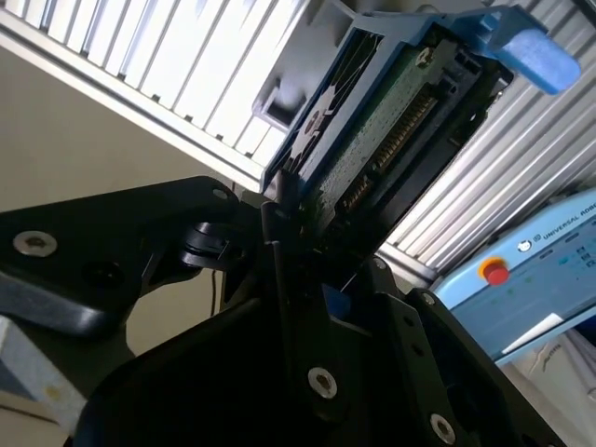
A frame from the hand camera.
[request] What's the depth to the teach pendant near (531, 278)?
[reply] Around 514 millimetres.
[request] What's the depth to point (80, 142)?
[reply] Around 1298 millimetres.
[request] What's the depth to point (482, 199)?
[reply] Around 485 millimetres.
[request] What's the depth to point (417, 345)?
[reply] Around 83 millimetres.
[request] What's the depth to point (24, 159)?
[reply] Around 1324 millimetres.
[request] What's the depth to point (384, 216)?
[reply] Around 107 millimetres.
